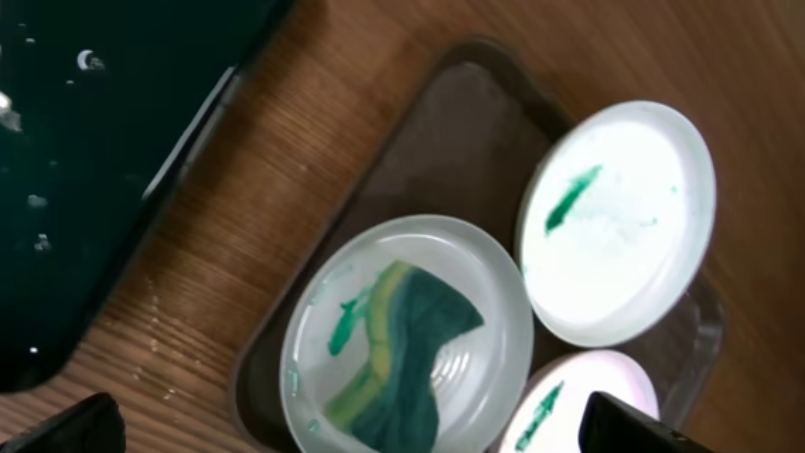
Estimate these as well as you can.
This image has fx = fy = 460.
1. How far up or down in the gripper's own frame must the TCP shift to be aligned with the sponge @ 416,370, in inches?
down: 5.2 inches
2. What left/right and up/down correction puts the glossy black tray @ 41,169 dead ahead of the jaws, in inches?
left: 5.9 inches, up: 0.5 inches
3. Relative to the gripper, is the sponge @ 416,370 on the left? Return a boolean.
false
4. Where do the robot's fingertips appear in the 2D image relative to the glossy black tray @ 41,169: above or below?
below
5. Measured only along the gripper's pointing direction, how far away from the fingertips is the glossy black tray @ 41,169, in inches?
about 5.7 inches
